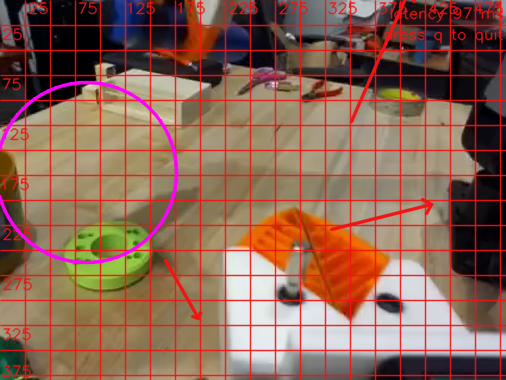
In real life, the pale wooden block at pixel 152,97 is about 8.4 inches long.
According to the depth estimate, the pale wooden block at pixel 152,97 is 27.2 inches from the camera.
